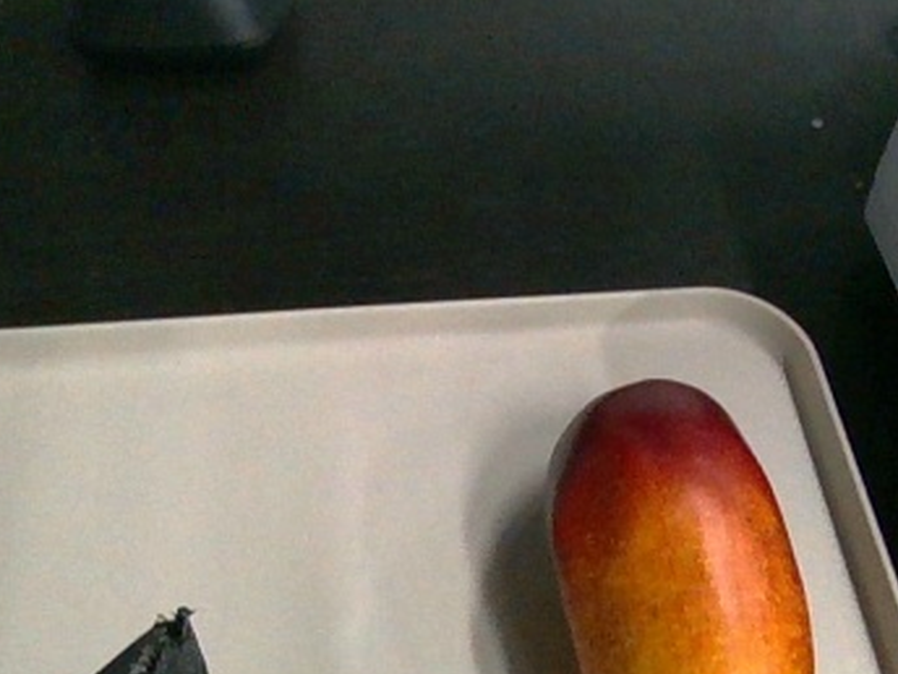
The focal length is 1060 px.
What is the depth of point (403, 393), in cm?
34.8
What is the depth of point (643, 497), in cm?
25.0
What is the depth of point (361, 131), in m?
0.441
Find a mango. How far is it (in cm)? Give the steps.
Position in the image: (682, 609)
Edges: (570, 633), (801, 577)
Apparent size = sqrt((801 - 570)^2 + (633 - 577)^2) = 238 px
Real size: about 5.7 cm
Depth = focal length * real size / apparent size = 1060 * 5.7 / 238 = 25.4 cm
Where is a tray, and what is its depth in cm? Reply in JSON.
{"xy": [191, 502], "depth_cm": 32.2}
